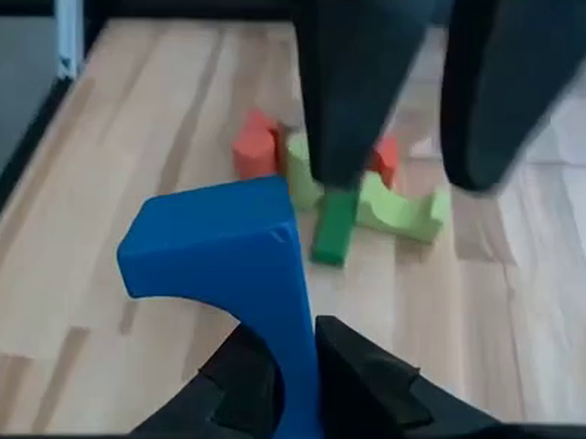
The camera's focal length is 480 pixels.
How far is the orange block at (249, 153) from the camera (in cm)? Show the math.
Physical span: about 3.0 cm
Edge pixels: (232, 156), (275, 149)
Apparent span = sqrt((275 - 232)^2 + (156 - 149)^2) = 44 px
Distance from the camera = focal length * physical span / apparent span = 480 * 3.0 / 44 = 32.7 cm
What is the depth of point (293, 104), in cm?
45.0
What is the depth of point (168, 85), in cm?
48.1
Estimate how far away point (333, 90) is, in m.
0.121
